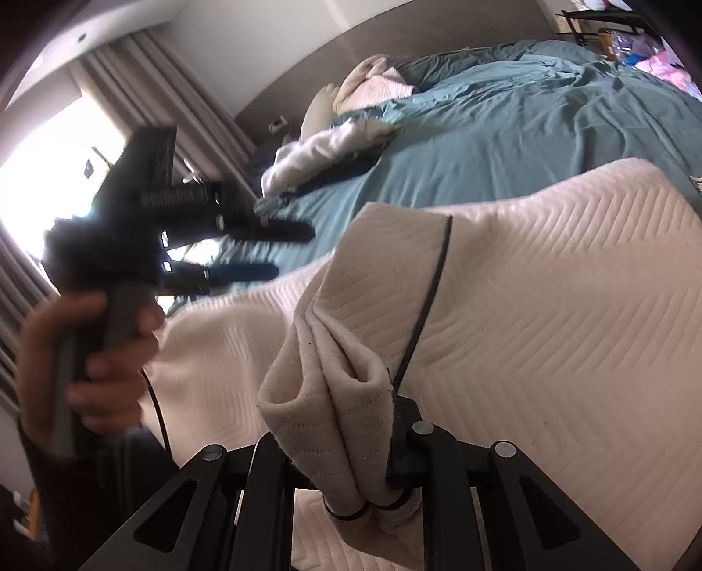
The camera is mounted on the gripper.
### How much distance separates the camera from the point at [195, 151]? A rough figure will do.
Somewhere near 1.4 m.

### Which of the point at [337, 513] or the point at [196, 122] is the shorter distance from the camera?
The closer one is the point at [337, 513].

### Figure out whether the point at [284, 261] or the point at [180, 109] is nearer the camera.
The closer one is the point at [284, 261].

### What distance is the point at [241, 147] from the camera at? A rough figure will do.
It's 1.7 m away.

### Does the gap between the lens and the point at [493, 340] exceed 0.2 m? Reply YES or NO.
NO.

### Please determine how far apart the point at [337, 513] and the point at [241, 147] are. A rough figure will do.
Close to 2.3 m.

